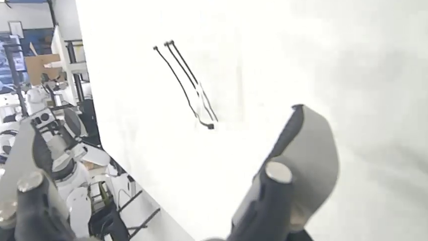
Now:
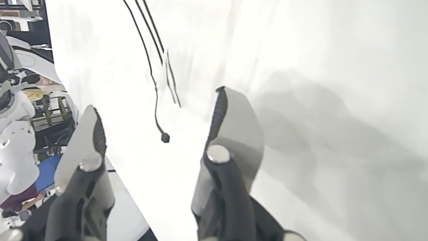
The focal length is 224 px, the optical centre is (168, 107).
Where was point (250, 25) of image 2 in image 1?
[250, 40]
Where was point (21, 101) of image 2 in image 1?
[81, 169]
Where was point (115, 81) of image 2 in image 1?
[160, 127]
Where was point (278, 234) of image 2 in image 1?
on the gripper
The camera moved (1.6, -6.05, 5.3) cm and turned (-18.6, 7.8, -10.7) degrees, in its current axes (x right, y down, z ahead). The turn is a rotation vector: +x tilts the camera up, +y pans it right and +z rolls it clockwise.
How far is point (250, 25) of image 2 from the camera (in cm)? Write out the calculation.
In image 1: (250, 40)
Lens distortion: small
Corrected for the turn = (250, 40) rotated by (18.6, -7.8, 10.7) degrees = (246, -28)
Shift in y = -28 − 25 = -53 px
Pixels from centre = -28 − 107 = -135 px
Depth = (focal length × move down − pixels from centre × move ahead) ÷ shift = (224 × (-6.05) − (-135) × 5.3) ÷ (-53) = (-1355.2 − (-715.5)) ÷ (-53) = -639.7 ÷ (-53) = 12.1 cm
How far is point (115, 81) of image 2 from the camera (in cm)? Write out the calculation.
In image 1: (160, 127)
Lens distortion: small
Corrected for the turn = (160, 127) rotated by (18.6, -7.8, 10.7) degrees = (132, 48)
Shift in y = 48 − 81 = -33 px
Pixels from centre = 48 − 107 = -59 px
Depth = (focal length × move down − pixels from centre × move ahead) ÷ shift = (224 × (-6.05) − (-59) × 5.3) ÷ (-33) = (-1355.2 − (-312.7)) ÷ (-33) = -1042.5 ÷ (-33) = 31.6 cm
